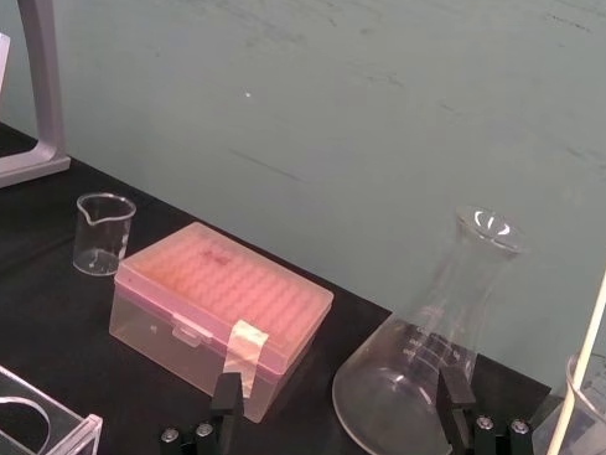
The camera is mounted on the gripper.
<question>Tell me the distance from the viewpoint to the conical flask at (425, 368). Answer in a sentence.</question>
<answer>In camera coordinates, the conical flask at (425, 368) has a depth of 0.272 m.</answer>
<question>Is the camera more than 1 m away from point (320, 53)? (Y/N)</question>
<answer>N.</answer>
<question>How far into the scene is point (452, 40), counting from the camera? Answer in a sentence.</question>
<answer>The camera is separated from point (452, 40) by 0.578 m.</answer>
